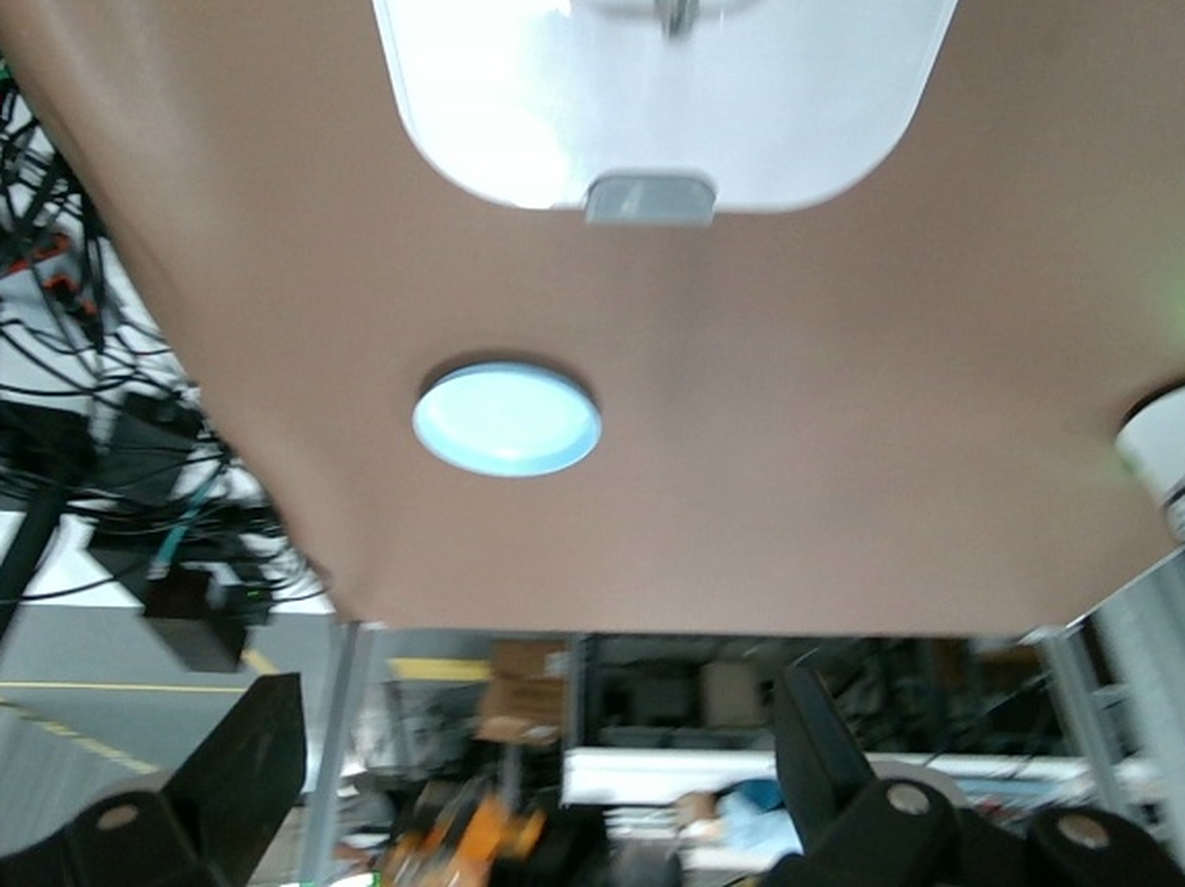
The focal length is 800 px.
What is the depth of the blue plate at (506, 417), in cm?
81.3
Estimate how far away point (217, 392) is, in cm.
80.9
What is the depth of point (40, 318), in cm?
69.5
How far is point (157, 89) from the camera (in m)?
0.528
